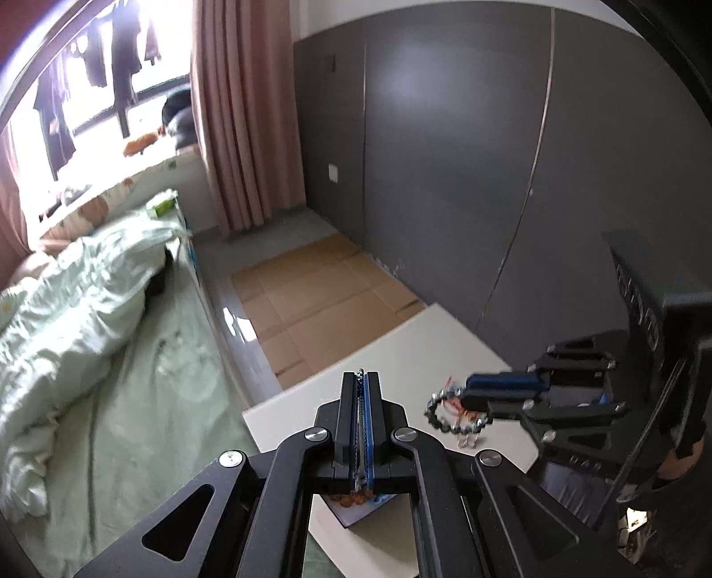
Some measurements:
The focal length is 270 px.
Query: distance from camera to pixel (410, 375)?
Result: 45.8 cm
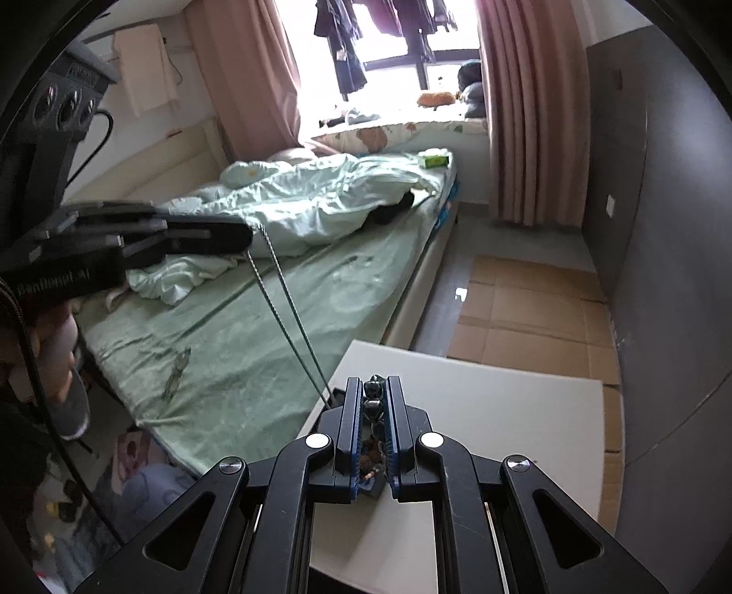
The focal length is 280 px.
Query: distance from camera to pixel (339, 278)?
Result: 66.0 cm
